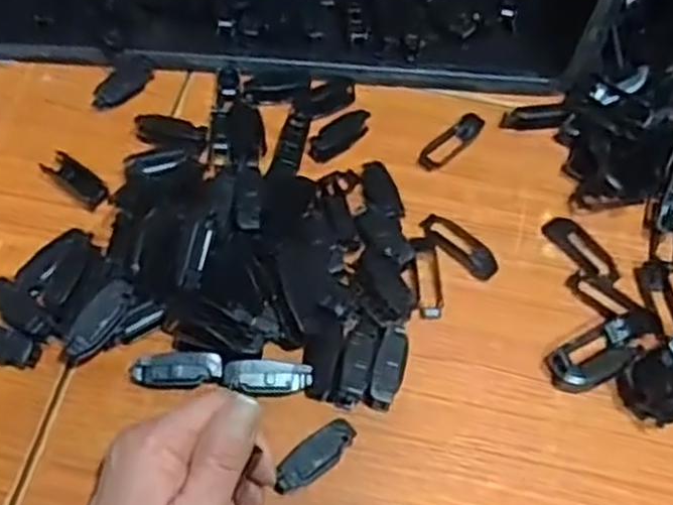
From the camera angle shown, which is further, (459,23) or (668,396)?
(459,23)

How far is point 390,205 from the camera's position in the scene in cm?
49.2

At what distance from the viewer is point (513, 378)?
0.451 meters

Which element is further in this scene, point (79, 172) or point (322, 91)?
point (322, 91)

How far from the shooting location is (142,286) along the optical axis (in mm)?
434

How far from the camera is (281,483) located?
0.396 metres

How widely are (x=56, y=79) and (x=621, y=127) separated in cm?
39.8

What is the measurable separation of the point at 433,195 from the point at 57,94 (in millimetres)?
271

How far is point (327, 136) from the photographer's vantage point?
528 millimetres

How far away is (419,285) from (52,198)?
242mm

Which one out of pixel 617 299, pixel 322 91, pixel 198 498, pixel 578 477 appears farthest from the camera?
pixel 322 91

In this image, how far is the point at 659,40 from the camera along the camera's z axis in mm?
571

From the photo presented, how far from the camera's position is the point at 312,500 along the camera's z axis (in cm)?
40.4

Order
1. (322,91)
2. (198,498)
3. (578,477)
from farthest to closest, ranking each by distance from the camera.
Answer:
1. (322,91)
2. (578,477)
3. (198,498)

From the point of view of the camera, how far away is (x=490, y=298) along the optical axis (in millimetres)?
477

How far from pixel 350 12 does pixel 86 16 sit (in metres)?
0.190

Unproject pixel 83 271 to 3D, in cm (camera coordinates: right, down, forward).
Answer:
(-14.4, 1.1, 42.6)

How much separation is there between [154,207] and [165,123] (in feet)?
0.269

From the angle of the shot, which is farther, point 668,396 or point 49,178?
point 49,178

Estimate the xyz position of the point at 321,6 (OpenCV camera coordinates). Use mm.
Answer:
(-11, -180, 558)

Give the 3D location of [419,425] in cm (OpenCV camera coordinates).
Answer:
(4.7, 9.7, 42.9)

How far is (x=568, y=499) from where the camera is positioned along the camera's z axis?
0.415 m

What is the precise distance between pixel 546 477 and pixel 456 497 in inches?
2.04
